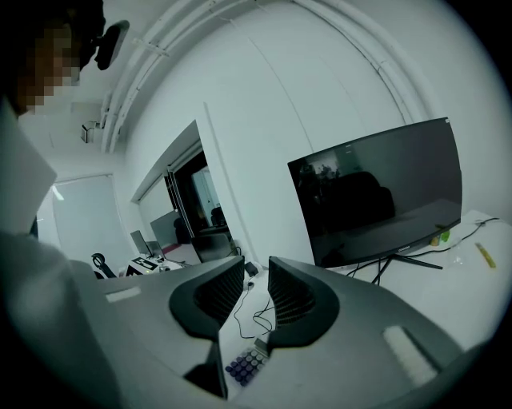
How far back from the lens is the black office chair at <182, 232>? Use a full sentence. The estimated depth of the black office chair at <182, 232> from the camera is 58.8 cm.
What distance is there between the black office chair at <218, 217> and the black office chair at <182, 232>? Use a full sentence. The vector from the black office chair at <218, 217> to the black office chair at <182, 232> has a length of 47.0 cm.
